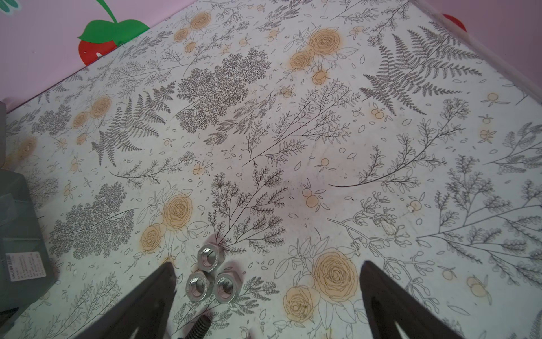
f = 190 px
[request] What's the distance to the surface at (149, 12) from the camera position?
[reply] I'd estimate 37.1 centimeters.
[request] What's the distance to the surface at (72, 89) from the camera position?
[reply] I'd estimate 35.1 centimeters.
[request] What's the distance to the surface at (260, 283) from the camera position?
[reply] I'd estimate 18.7 centimeters.
[request] What's the distance to the surface at (419, 45) from the camera position?
[reply] I'd estimate 23.0 centimeters.
[request] What's the distance to the surface at (132, 31) from the camera position?
[reply] I'd estimate 38.0 centimeters.
